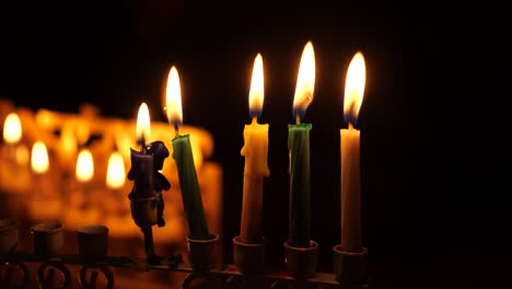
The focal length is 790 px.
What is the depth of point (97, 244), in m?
0.369
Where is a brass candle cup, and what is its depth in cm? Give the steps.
Pixel: (202, 253)
Edge pixels: (196, 269), (211, 233)
Size in the image = √((211 − 196)² + (269 − 233)²) = 39 px
Actual size ≈ 1.7 cm
Distance from the camera = focal length × actual size ÷ size in the image = 790 × 1.7 ÷ 39 = 34.4 cm
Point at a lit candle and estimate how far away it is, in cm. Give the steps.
Pixel: (301, 153)
Edge pixels: (297, 245), (310, 42)
Size in the image = √((310 − 297)² + (245 − 42)²) = 203 px
Actual size ≈ 8.7 cm
Distance from the camera = focal length × actual size ÷ size in the image = 790 × 8.7 ÷ 203 = 33.9 cm
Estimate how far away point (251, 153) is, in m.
0.339
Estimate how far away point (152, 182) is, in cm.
34.8
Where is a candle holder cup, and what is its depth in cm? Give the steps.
Pixel: (146, 221)
Edge pixels: (142, 198), (152, 262)
Size in the image = √((152 − 142)² + (262 − 198)²) = 65 px
Actual size ≈ 2.8 cm
Distance from the camera = focal length × actual size ÷ size in the image = 790 × 2.8 ÷ 65 = 34.0 cm
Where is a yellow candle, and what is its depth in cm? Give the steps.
Pixel: (351, 157)
Edge pixels: (349, 251), (358, 51)
Size in the image = √((358 − 349)² + (251 − 51)²) = 200 px
Actual size ≈ 8.4 cm
Distance from the camera = focal length × actual size ÷ size in the image = 790 × 8.4 ÷ 200 = 33.2 cm
